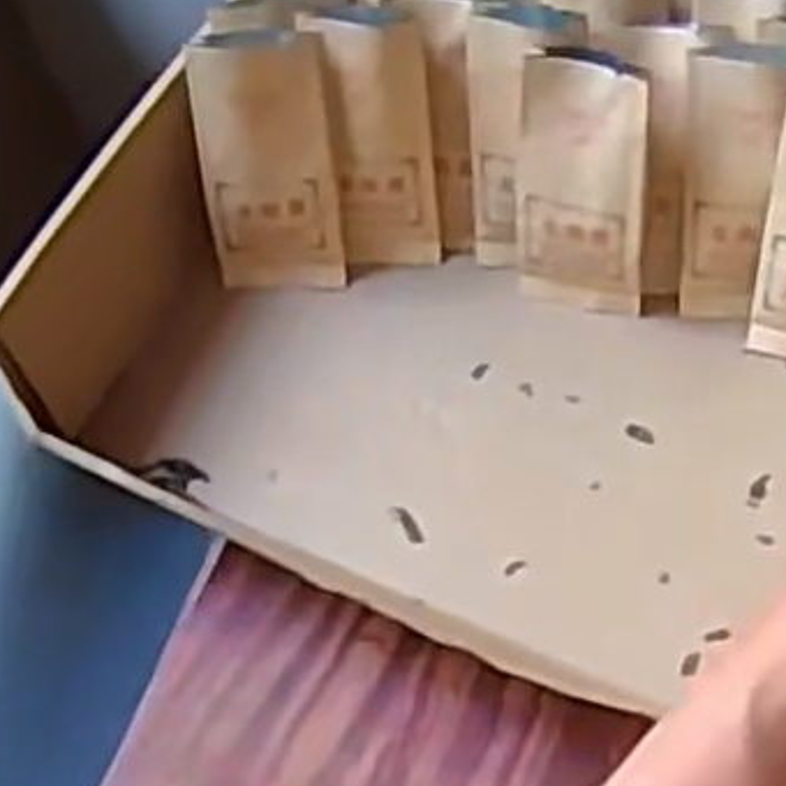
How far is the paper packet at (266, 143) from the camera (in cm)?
58.0
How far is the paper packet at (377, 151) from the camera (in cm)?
57.9
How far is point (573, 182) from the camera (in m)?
0.551
